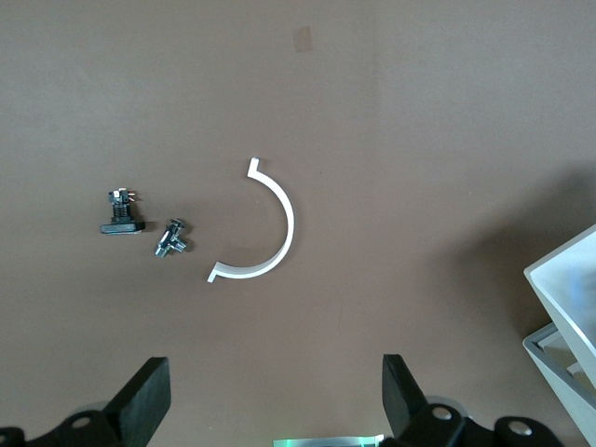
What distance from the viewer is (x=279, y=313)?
1.899ft

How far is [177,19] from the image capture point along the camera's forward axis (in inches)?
18.64

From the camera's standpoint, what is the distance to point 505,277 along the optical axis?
55.7 cm

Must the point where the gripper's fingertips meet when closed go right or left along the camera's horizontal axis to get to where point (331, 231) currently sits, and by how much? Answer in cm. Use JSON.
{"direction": "right", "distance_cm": 5.7}

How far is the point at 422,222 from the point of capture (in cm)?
53.8

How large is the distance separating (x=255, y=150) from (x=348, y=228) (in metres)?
0.18

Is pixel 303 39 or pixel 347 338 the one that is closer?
pixel 303 39

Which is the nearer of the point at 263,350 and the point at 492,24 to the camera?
the point at 492,24

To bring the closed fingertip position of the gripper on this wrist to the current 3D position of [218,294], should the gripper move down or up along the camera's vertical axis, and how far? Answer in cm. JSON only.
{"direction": "down", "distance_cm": 4.4}

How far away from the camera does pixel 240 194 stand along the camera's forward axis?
532 mm

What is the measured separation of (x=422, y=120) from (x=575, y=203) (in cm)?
26.3

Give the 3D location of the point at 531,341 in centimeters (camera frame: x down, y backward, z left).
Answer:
(18.0, -56.5, -36.4)

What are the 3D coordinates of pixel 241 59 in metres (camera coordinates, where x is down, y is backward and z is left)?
(-0.228, -0.485, 0.080)

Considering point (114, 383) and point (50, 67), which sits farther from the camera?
point (114, 383)

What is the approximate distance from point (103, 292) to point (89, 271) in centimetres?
4.0

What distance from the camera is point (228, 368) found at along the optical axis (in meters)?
0.60

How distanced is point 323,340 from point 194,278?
0.757ft

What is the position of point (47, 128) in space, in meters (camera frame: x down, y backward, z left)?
(-0.141, -0.512, 0.363)

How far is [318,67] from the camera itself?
0.49m

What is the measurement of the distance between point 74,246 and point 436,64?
23.38 inches

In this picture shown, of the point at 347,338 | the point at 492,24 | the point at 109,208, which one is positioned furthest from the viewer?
the point at 347,338

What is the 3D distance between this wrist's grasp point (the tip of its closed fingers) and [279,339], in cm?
44.4

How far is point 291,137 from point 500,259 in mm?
368

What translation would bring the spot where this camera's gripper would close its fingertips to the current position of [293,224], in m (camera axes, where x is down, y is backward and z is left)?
(-0.066, -0.377, 0.000)

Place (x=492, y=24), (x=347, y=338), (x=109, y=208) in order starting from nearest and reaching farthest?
(x=492, y=24)
(x=109, y=208)
(x=347, y=338)

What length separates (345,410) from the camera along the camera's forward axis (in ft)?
2.04

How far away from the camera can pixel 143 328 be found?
58.9cm
